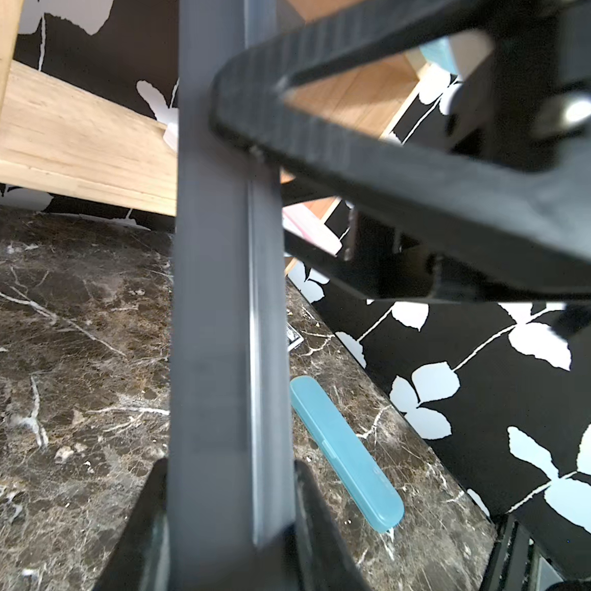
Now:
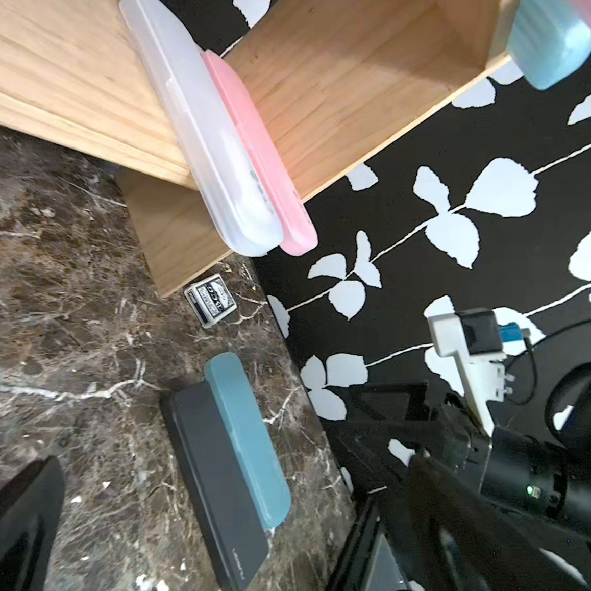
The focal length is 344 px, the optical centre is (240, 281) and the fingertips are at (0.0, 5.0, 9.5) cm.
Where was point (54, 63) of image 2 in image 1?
[137, 171]
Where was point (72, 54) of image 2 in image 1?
[144, 166]
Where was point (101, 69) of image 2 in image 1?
[161, 169]
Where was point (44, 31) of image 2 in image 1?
[129, 159]
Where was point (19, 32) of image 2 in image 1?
[121, 162]
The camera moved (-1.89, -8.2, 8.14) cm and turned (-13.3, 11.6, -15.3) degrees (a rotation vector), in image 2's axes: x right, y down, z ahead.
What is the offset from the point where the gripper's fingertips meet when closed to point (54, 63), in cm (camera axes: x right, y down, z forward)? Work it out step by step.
Match in image 1: (137, 171)
Lens distortion: small
Corrected for the turn = (137, 171) rotated by (13.3, -11.6, 15.3) degrees = (90, 20)
Disparity in y = 20 - 63 = -43 px
Pixels from centre = 20 - 281 = -261 px
Depth = (focal length * move down - pixels from centre * move ahead) / disparity = (344 * (-8.2) - (-261) * 8.14) / (-43) = (-2820.8 - (-2124.54)) / (-43) = -696.26 / (-43) = 16.2 cm
Right of the camera: about -8.7 cm
Down from the camera: about -9.6 cm
Offset = (right, down, depth) - fingertips = (-8.7, -9.6, 16.2) - (0.0, 5.0, 9.5) = (-8.7, -14.6, 6.7) cm
Between the fingers? no
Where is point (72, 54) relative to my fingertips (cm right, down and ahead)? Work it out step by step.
Match in image 1: (144, 166)
Lens distortion: small
Corrected for the turn = (144, 166) rotated by (13.3, -11.6, 15.3) degrees = (100, 17)
Disparity in y = 17 - 54 = -37 px
Pixels from centre = 17 - 281 = -264 px
Depth = (focal length * move down - pixels from centre * move ahead) / disparity = (344 * (-8.2) - (-264) * 8.14) / (-37) = (-2820.8 - (-2148.96)) / (-37) = -671.84 / (-37) = 18.2 cm
Right of the camera: about -8.8 cm
Down from the camera: about -11.3 cm
Offset = (right, down, depth) - fingertips = (-8.8, -11.3, 18.2) - (0.0, 5.0, 9.5) = (-8.8, -16.3, 8.7) cm
Between the fingers? no
